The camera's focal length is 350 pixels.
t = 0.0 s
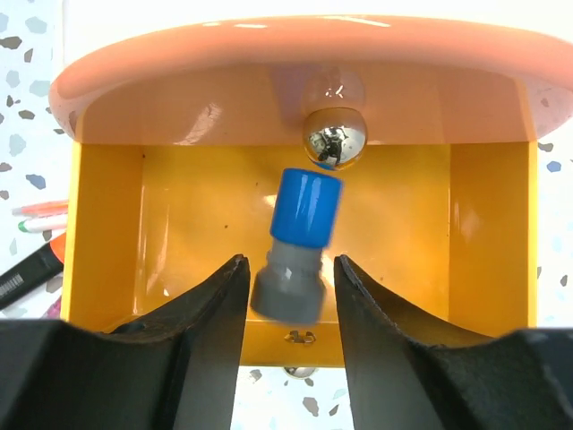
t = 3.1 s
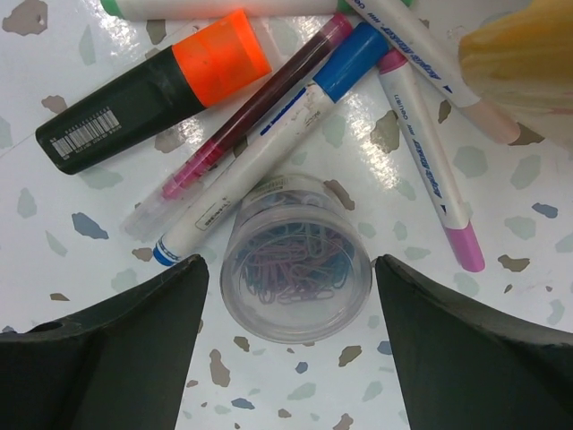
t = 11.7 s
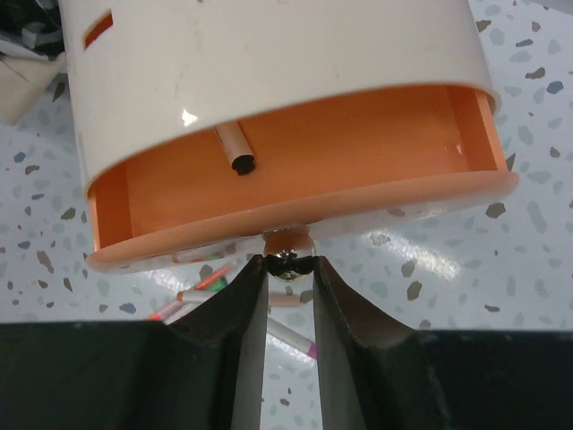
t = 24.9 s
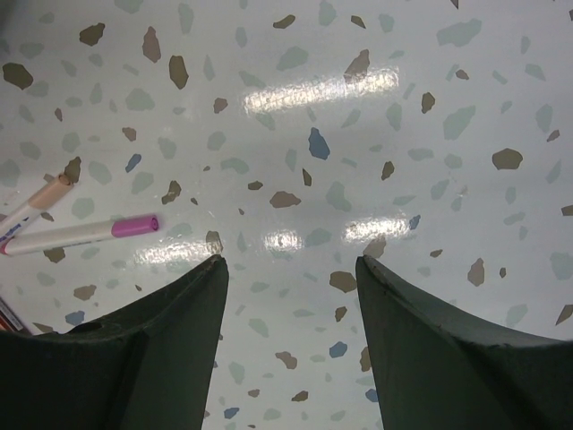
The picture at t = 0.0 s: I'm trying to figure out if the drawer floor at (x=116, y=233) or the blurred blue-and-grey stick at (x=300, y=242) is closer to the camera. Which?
The blurred blue-and-grey stick.

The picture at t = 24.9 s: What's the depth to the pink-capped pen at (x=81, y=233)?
Approximately 26.0 centimeters.

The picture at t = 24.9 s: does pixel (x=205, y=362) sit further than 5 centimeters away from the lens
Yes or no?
Yes.

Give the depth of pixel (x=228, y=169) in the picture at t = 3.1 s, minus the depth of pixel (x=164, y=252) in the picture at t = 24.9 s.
-9.9 centimeters.

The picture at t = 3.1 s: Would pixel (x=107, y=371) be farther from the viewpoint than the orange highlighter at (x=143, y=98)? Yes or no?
No.

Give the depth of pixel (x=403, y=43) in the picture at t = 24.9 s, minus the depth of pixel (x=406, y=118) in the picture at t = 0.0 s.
8.2 centimeters.

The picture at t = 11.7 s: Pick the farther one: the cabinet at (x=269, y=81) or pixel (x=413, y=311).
Pixel (x=413, y=311).

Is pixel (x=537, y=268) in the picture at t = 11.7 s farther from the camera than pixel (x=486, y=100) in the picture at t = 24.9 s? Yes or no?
Yes.

